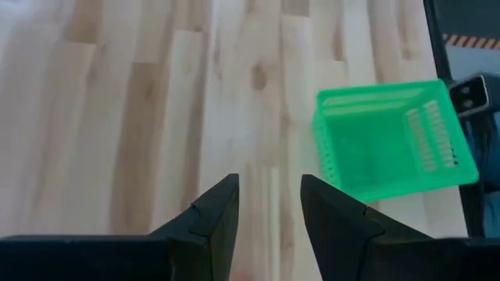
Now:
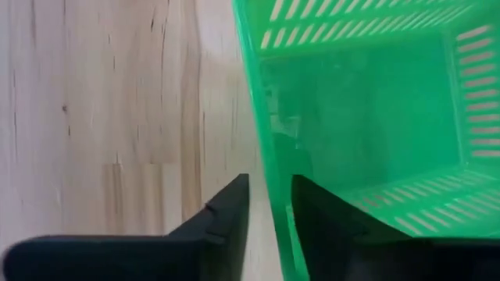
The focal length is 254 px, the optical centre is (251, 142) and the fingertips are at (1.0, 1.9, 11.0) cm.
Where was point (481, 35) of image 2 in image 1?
[414, 113]
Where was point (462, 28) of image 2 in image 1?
[406, 109]
